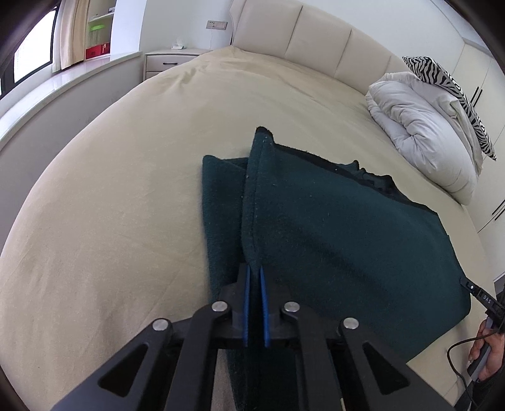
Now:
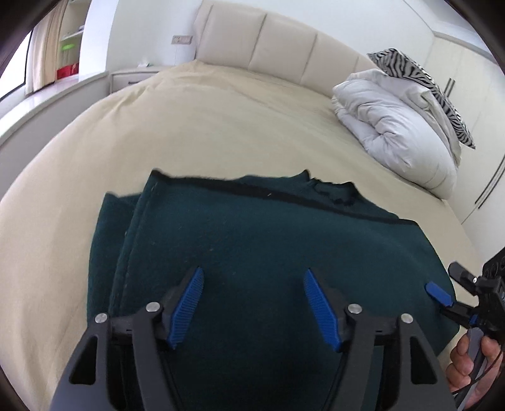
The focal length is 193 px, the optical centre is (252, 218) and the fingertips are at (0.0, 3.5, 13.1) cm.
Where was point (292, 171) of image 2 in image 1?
[344, 161]
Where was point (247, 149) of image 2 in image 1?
[307, 136]
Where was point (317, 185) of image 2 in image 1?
[365, 174]
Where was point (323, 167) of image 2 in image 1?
[365, 160]
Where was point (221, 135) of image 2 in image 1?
[284, 121]
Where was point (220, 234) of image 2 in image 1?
[312, 200]
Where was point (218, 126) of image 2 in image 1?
[279, 113]
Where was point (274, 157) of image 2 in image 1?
[329, 147]
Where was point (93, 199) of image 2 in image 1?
[185, 162]
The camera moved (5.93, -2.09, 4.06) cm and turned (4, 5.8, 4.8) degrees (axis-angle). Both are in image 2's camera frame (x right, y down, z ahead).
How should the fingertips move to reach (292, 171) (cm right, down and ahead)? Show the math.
Same point in image 1: (344, 161)
Lens distortion: too large to triangulate
Depth ≈ 26.8 cm
Right of the camera ≈ 5.7 cm
Down from the camera ≈ -6.8 cm
From the fingertips = (right, down, depth) - fingertips = (5.7, -6.8, 26.8) - (0.0, 3.5, 13.1) = (5.7, -10.3, 13.7) cm
Between the fingers? no
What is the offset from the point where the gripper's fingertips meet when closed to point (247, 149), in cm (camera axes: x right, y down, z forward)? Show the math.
Same point in image 1: (307, 136)
Lens distortion: too large to triangulate
Depth ≈ 27.3 cm
Right of the camera ≈ -0.8 cm
Down from the camera ≈ -10.2 cm
From the fingertips = (right, down, depth) - fingertips = (-0.8, -10.2, 27.3) - (0.0, 3.5, 13.1) = (-0.8, -13.7, 14.2) cm
Between the fingers? no
